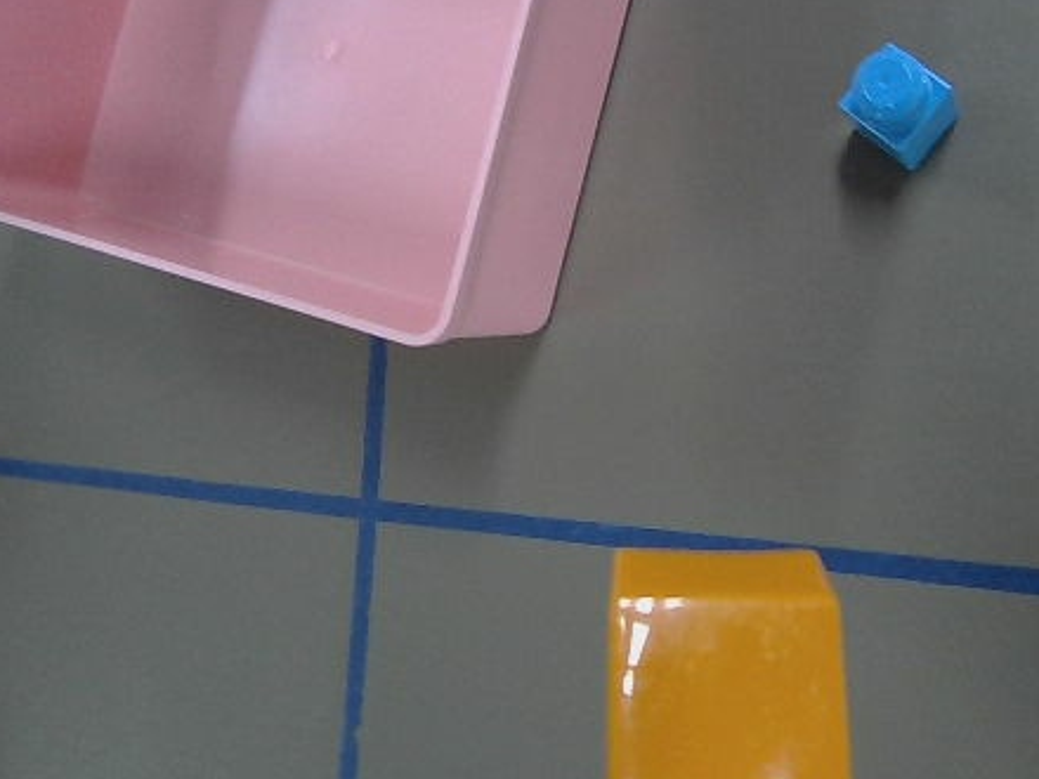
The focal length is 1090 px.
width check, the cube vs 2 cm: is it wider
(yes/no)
Yes.
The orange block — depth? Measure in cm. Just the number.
14.2
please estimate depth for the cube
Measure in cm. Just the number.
39.9
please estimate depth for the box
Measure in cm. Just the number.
43.5
